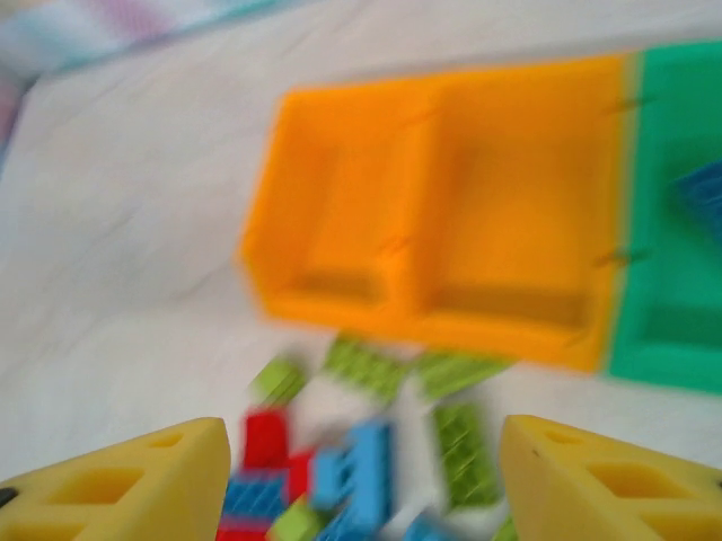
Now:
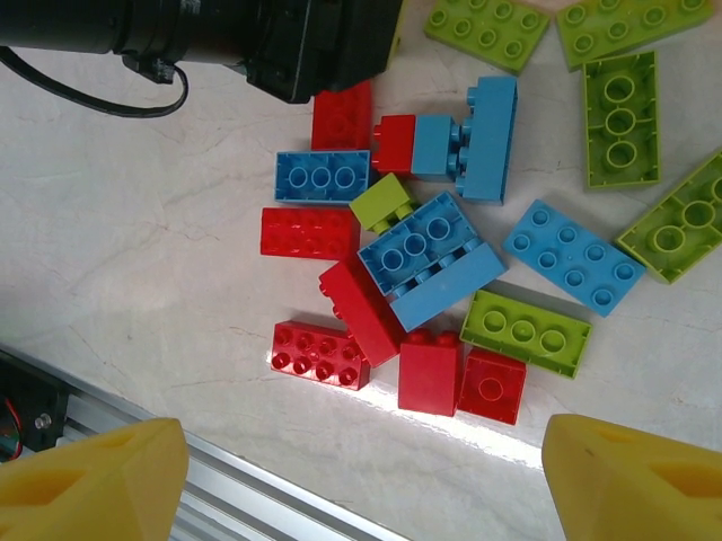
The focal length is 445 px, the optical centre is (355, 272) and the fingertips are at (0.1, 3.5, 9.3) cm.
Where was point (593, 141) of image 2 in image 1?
[447, 469]
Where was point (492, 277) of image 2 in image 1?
out of view
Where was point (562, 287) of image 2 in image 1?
out of view
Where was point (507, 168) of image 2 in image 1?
[387, 491]
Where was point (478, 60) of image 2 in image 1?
[361, 393]
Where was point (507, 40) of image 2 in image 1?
[378, 382]
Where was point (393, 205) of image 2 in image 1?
[301, 531]
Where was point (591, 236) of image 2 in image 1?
out of view
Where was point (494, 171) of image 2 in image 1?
[373, 499]
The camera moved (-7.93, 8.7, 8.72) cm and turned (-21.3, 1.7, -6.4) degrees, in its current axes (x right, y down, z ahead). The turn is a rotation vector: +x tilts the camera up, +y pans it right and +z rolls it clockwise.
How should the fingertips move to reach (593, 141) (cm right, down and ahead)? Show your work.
Match in image 1: (447, 469)
Lens distortion: small
Corrected for the turn = (447, 469) rotated by (21.3, -1.7, 6.4) degrees = (414, 299)
Parallax in x = 414 - 593 = -179 px
Pixels from centre = 414 - 355 = 59 px
Depth = (focal length * move right - pixels from centre * move ahead) / parallax = (445 * (-7.93) - 59 * 8.72) / (-179) = (-3528.85 - 514.48) / (-179) = -4043.33 / (-179) = 22.6 cm
Right of the camera = (x - centre x) * depth / focal length = (593 - 355) * 22.6 / 445 = 12.1 cm
Down from the camera = (y - centre y) * depth / focal length = (141 - 272) * 22.6 / 445 = -6.7 cm
Offset = (right, down, depth) - fingertips = (12.1, -6.7, 22.6) - (0.1, 3.5, 9.3) = (12.0, -10.2, 13.3) cm
If I closed now, would that point be between the fingertips? no
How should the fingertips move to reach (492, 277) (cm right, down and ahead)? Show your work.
Match in image 1: out of view, so can't triangulate
Depth by eye ≈ 23.1 cm
Right of the camera = (x - centre x) * depth / focal length = (492 - 355) * 23.1 / 445 = 7.1 cm
Down from the camera = (y - centre y) * depth / focal length = (277 - 272) * 23.1 / 445 = 0.3 cm
Offset = (right, down, depth) - fingertips = (7.1, 0.3, 23.1) - (0.1, 3.5, 9.3) = (7.0, -3.2, 13.8) cm
If I closed now, would that point be between the fingertips? no
